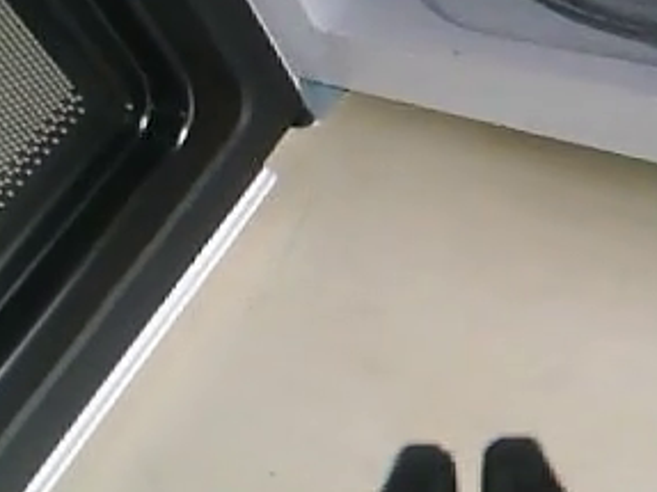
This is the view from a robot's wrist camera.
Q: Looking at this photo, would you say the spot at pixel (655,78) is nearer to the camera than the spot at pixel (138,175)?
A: Yep
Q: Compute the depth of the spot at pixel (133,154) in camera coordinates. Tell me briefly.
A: 400mm.
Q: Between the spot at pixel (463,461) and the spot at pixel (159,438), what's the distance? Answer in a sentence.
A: I'd say 293mm.
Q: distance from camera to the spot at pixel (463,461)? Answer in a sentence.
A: The depth is 109mm.
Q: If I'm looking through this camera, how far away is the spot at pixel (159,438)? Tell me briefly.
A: Roughly 391mm from the viewpoint.
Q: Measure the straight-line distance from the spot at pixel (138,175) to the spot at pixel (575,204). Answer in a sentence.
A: I'd say 151mm.
